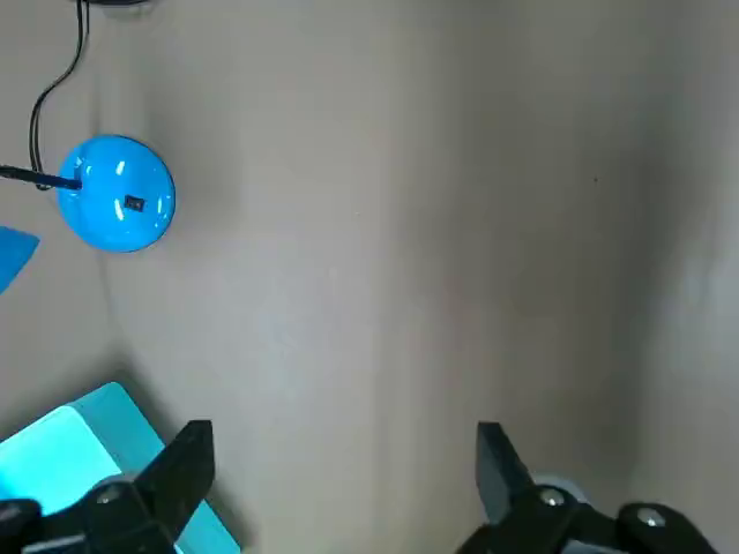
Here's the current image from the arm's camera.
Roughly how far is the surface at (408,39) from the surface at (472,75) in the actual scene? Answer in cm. Approx. 8.9 cm.
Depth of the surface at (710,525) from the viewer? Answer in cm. Approx. 63.9 cm.
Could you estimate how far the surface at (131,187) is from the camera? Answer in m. Approx. 0.530 m.
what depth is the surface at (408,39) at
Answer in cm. Approx. 53.4 cm.
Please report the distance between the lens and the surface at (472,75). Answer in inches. Approx. 21.3 in.
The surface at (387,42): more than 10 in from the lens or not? Yes.
